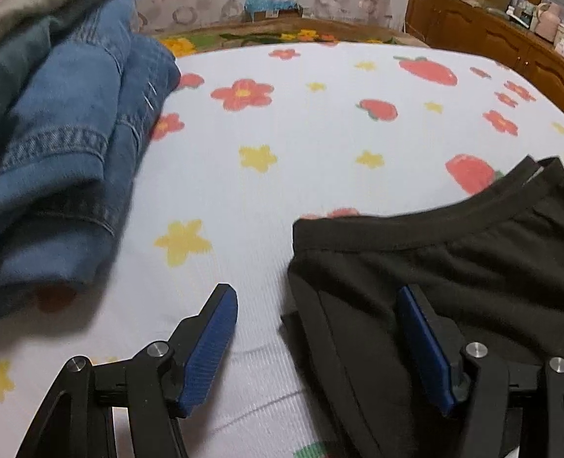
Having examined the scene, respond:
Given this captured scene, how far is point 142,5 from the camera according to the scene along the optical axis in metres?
1.339

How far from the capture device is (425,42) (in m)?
1.556

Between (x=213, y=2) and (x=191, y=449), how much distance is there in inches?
80.53

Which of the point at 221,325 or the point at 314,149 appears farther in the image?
the point at 314,149

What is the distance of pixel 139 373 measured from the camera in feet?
0.223

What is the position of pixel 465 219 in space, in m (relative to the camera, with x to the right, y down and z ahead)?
(0.102, -0.005, 0.146)

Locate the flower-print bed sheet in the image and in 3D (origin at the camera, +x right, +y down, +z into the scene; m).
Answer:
(276, 161), at (-0.004, -0.043, 0.187)

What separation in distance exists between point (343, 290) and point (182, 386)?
0.265ft

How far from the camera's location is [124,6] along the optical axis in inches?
6.20

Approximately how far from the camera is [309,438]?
0.098 m

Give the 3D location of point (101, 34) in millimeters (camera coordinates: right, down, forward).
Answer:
(-111, -111, 126)

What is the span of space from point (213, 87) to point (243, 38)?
0.964 m

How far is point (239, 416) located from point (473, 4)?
195.7 cm

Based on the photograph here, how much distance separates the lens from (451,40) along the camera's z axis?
4.376 ft

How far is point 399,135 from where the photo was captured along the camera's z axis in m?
0.207

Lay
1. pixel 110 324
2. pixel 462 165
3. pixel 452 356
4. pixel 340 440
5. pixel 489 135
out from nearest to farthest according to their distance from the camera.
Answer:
pixel 452 356, pixel 340 440, pixel 110 324, pixel 462 165, pixel 489 135

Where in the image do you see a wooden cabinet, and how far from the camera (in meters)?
[521,48], 0.891 meters

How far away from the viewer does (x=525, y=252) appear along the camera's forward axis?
13.2 centimetres

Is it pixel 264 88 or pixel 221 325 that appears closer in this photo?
pixel 221 325
